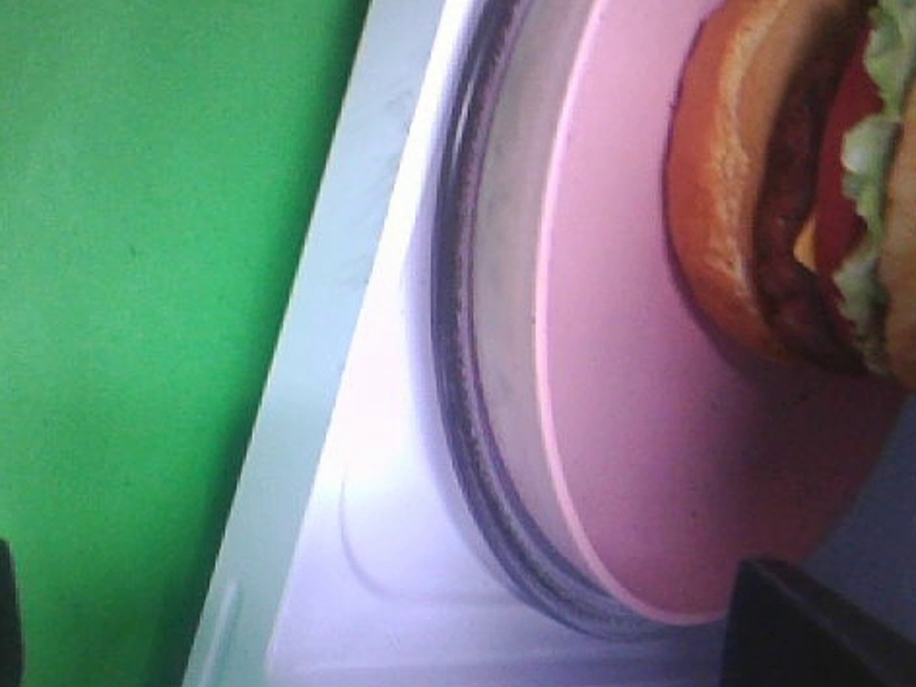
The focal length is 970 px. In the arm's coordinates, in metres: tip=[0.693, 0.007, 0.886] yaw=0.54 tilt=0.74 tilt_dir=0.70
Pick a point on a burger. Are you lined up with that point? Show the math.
Burger: pixel (850, 169)
Spot straight below the gripper: (3, 410)
Error right in the image ≈ 0.134 m
Error up in the image ≈ 0.051 m
Image right, in the arm's axes = (cos(yaw), sin(yaw)) = (cos(0.54), sin(0.54)) = (0.858, 0.514)
Image up, in the arm's axes = (-sin(yaw), cos(yaw)) = (-0.514, 0.858)
Move = error right × image right + error up × image up = 0.134 × (0.858, 0.514) + 0.051 × (-0.514, 0.858) = (0.089, 0.113) m
Target = tip + move = (0.693, 0.007) + (0.089, 0.113) = (0.782, 0.120) m
Distance to move = √(0.089² + 0.113²) = 0.144 m
Lined up (within 0.02 m)? 0.144 ≥ 0.02, so no
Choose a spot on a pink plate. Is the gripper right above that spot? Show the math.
Pink plate: pixel (639, 363)
Spot straight below the gripper: (3, 410)
Error right in the image ≈ 0.139 m
Error up in the image ≈ 0.000 m
Image right, in the arm's axes = (cos(yaw), sin(yaw)) = (cos(0.54), sin(0.54)) = (0.858, 0.514)
Image up, in the arm's axes = (-sin(yaw), cos(yaw)) = (-0.514, 0.858)
Move = error right × image right + error up × image up = 0.139 × (0.858, 0.514) + 0.000 × (-0.514, 0.858) = (0.119, 0.071) m
Target = tip + move = (0.693, 0.007) + (0.119, 0.071) = (0.812, 0.078) m
Distance to move = √(0.119² + 0.071²) = 0.139 m
Lined up (within 0.02 m)? 0.139 ≥ 0.02, so no
